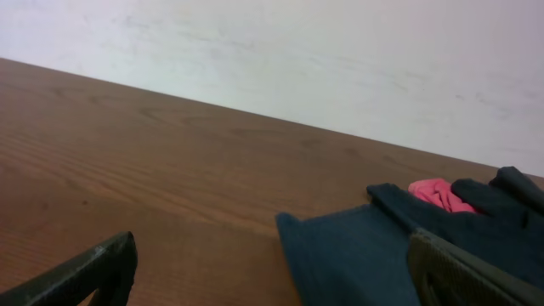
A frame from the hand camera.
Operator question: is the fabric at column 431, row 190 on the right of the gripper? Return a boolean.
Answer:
true
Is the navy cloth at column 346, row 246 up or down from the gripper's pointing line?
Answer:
down
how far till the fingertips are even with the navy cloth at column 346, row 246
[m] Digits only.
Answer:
0.178
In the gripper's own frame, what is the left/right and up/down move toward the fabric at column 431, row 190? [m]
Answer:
right by 0.259, then down by 0.170
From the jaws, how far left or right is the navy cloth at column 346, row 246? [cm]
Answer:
right by 9.0
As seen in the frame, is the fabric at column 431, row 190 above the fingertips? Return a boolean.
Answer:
true
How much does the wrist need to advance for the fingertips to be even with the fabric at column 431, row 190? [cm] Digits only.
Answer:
30.7
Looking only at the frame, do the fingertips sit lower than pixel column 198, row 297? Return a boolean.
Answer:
false
